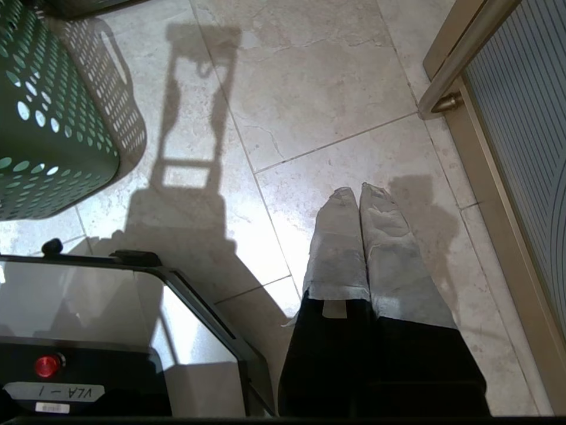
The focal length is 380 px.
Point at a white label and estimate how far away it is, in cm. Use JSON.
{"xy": [55, 391], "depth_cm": 42.9}
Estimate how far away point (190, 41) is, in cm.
68.0
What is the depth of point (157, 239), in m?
0.668
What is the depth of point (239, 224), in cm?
66.8
